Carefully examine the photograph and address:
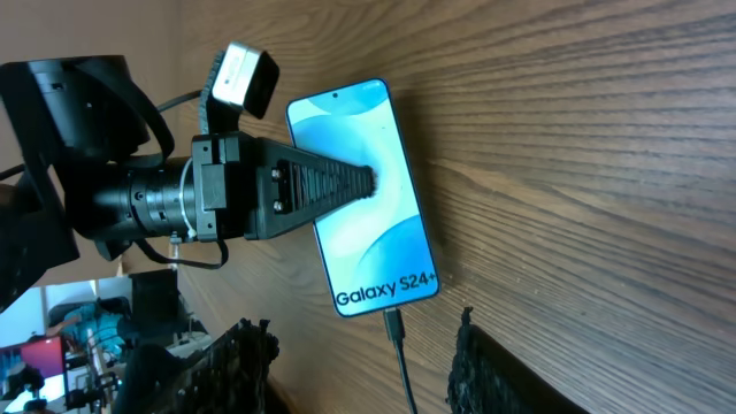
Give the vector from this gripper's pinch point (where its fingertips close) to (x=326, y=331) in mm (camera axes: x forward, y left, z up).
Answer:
(318, 43, -105)

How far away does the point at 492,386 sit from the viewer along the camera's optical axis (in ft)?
0.231

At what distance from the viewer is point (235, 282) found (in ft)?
1.944

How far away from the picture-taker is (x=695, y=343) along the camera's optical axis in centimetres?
18.0

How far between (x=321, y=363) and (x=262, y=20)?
428 mm

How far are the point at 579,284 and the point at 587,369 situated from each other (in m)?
0.050

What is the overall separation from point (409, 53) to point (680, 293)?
237mm

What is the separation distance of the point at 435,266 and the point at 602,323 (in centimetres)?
10.0

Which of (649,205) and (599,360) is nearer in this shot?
(649,205)

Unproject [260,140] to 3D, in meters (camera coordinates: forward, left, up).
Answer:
(0.241, 0.068, 0.042)

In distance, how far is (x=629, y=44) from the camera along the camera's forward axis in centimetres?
19.2

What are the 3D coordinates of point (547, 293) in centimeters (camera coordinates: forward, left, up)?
(23.1, -11.4, -5.5)

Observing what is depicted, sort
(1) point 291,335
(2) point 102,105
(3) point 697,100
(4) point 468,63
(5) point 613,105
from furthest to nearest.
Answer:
(1) point 291,335
(4) point 468,63
(2) point 102,105
(5) point 613,105
(3) point 697,100

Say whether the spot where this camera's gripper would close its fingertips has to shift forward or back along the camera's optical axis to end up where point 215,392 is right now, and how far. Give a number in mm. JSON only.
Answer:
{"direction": "back", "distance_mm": 32}

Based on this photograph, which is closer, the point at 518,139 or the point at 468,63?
the point at 518,139

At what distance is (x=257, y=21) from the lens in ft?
1.604

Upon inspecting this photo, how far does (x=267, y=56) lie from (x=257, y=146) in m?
0.063

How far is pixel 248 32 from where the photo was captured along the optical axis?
0.508 meters

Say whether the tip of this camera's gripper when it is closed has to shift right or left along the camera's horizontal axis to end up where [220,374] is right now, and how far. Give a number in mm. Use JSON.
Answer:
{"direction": "left", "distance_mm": 25}

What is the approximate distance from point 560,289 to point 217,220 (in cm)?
20.9

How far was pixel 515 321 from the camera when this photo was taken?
0.248m

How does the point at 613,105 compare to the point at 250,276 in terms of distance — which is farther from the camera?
the point at 250,276

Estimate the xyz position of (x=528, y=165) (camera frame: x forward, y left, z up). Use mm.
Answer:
(235, -103, 25)

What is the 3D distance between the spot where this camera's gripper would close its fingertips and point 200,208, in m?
0.158

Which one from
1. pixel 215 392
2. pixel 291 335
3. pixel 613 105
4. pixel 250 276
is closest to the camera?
pixel 215 392

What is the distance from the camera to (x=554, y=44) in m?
0.219

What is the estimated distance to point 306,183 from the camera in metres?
0.249
